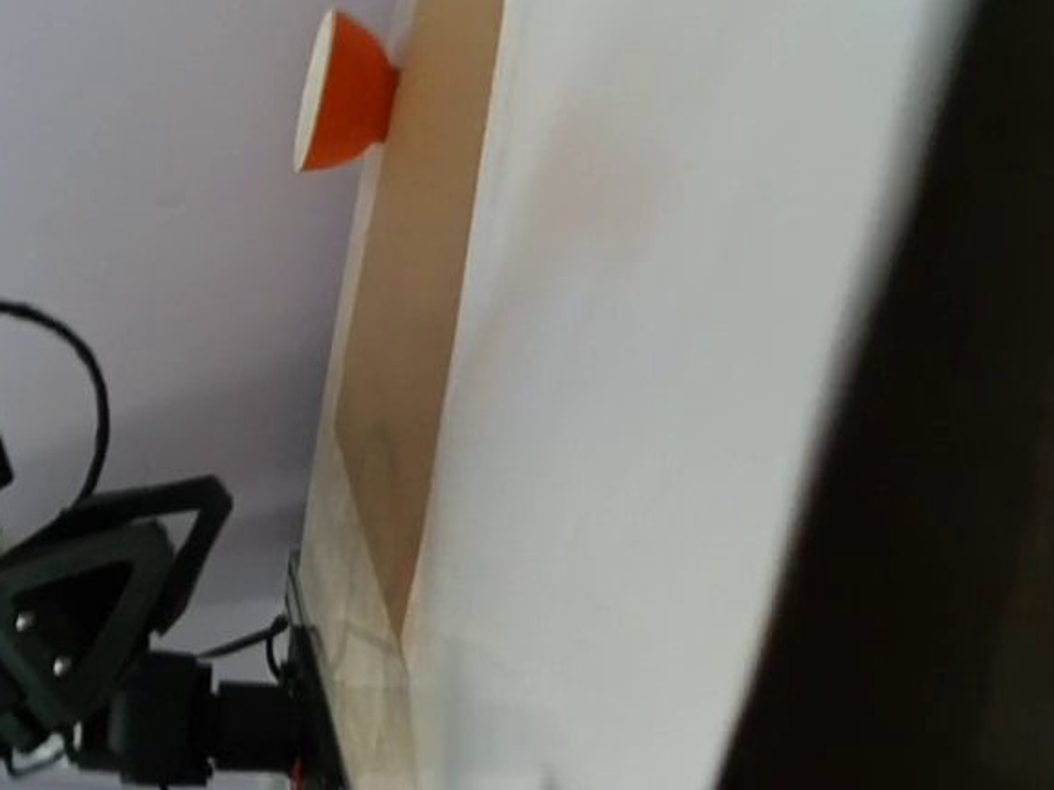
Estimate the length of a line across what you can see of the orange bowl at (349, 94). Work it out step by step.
Actual span ~ 9.7 cm
Edges: (334, 165), (362, 27)
Span in pixels = sqrt((362 - 334)**2 + (165 - 27)**2) = 141 px
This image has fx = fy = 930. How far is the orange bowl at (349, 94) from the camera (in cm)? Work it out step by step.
Depth = focal length * actual span / span in pixels = 930 * 9.7 / 141 = 64.0 cm
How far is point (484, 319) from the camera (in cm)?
35.6
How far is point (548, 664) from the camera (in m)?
0.26
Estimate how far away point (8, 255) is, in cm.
68.5
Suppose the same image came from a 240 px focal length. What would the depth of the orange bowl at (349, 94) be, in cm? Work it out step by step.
Depth = focal length * actual span / span in pixels = 240 * 9.7 / 141 = 16.5 cm
